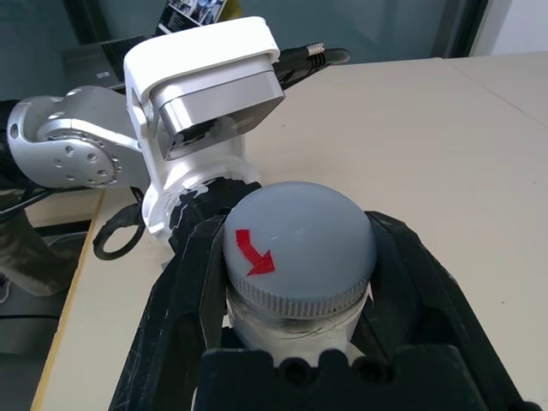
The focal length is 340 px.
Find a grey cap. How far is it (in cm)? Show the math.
Location: (301, 252)
Opposite edges: (223, 250), (375, 250)
Apparent size = 375 - 223 = 152 px
Real size ≈ 4.8 cm
Distance = focal length × real size / apparent size = 340 × 4.8 / 152 = 10.7 cm
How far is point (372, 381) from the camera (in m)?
0.062
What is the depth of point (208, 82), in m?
0.132
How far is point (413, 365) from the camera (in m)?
0.060
